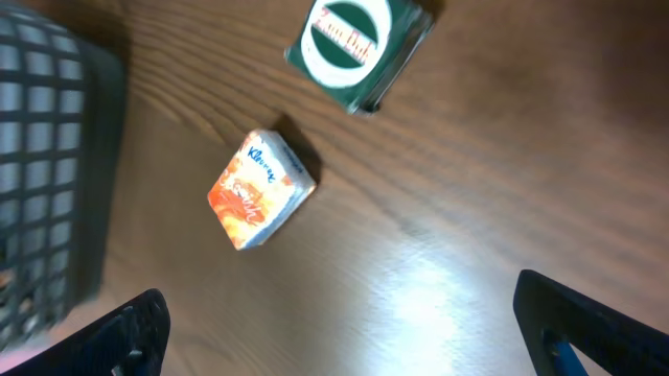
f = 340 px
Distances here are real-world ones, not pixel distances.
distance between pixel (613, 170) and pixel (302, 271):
0.191 metres
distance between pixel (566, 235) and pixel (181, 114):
0.301 metres
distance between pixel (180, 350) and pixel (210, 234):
0.143 metres
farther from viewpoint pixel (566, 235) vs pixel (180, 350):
pixel (180, 350)
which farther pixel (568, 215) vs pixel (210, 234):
pixel (210, 234)
